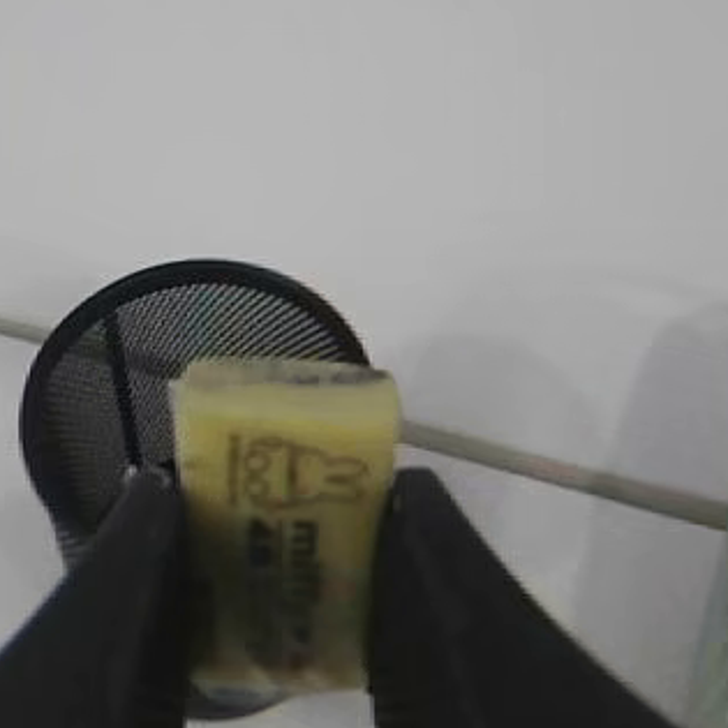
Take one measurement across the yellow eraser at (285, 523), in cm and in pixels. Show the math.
True span: about 3.5 cm
Edge pixels: (285, 359), (285, 699)
Span in pixels = 699 - 359 = 340 px
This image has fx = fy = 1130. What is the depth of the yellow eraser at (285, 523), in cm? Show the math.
Depth = focal length * true span / span in pixels = 1130 * 3.5 / 340 = 11.6 cm
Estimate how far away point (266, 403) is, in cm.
10.7
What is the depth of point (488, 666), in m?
0.08
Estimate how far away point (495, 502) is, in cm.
35.6
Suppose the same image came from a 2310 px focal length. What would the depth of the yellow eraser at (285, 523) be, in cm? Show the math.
Depth = focal length * true span / span in pixels = 2310 * 3.5 / 340 = 23.8 cm
